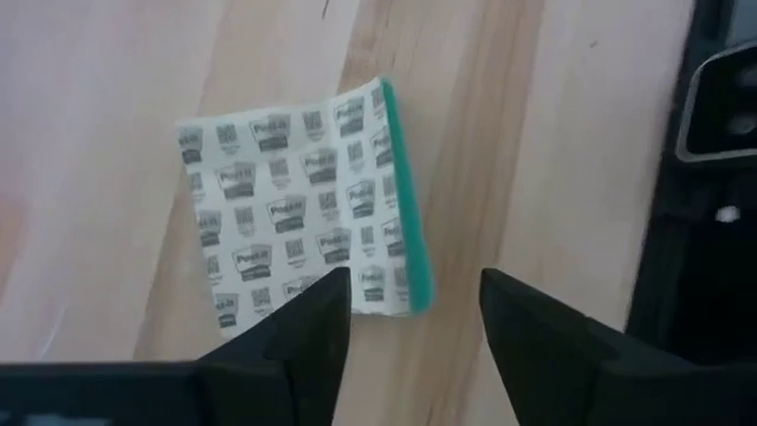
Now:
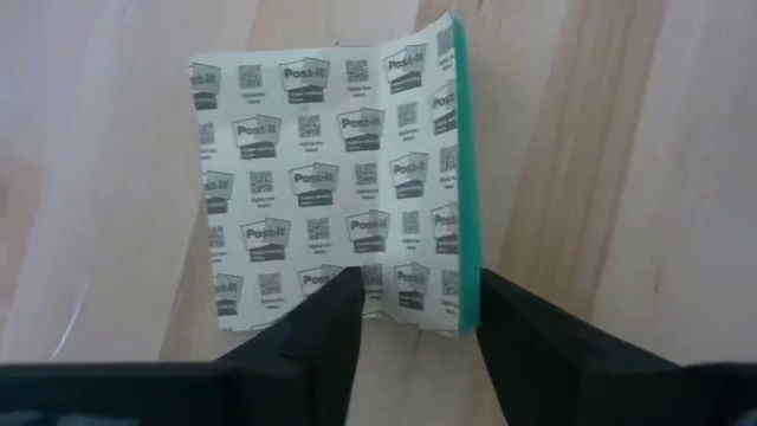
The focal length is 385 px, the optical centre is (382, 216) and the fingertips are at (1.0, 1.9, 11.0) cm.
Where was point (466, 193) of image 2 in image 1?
[405, 209]
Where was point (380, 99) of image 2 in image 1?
[332, 141]
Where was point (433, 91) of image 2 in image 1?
[373, 134]
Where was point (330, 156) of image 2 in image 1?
[298, 190]
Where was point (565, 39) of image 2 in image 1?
[462, 72]
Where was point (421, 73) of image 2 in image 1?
[362, 120]
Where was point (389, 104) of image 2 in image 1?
[340, 145]
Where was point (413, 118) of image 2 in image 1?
[360, 155]
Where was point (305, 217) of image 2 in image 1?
[283, 240]
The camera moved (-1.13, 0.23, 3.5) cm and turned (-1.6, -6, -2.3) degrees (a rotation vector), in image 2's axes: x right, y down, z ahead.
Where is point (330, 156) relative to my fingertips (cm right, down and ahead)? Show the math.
Same point in image 1: (298, 190)
Lens distortion: small
Without the rotation = (298, 190) rotated by (1.6, 6, 2.3) degrees = (341, 177)
Shift in y = 177 − 156 = 21 px
Pixels from centre = 177 − 216 = -39 px
Depth = (focal length × move down − pixels from centre × move ahead) ÷ shift = (385 × 0.23 − (-39) × 3.5) ÷ 21 = (88.55 − (-136.5)) ÷ 21 = 225.05 ÷ 21 = 10.7 cm
Right of the camera = (x − centre x) × depth ÷ focal length = (330 − 382) × 10.7 ÷ 385 = -1.4 cm
Down from the camera = (y − centre y) × depth ÷ focal length = (156 − 216) × 10.7 ÷ 385 = -1.7 cm
From the fingertips = (right, down, depth) − fingertips = (-1.4, -1.7, 10.7) − (1.0, 1.9, 11.0) = (-2.4, -3.6, -0.3) cm
Between the fingers? no
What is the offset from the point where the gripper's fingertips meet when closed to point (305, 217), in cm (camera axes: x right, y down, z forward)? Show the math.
Same point in image 1: (283, 240)
Lens distortion: too large to triangulate
Estimated depth ≈ 10.6 cm
Right of the camera = (x − centre x) × depth ÷ focal length = (305 − 382) × 10.6 ÷ 385 = -2.1 cm
Down from the camera = (y − centre y) × depth ÷ focal length = (217 − 216) × 10.6 ÷ 385 = 0.0 cm
From the fingertips = (right, down, depth) − fingertips = (-2.1, 0.0, 10.6) − (1.0, 1.9, 11.0) = (-3.1, -1.9, -0.4) cm
Between the fingers? no
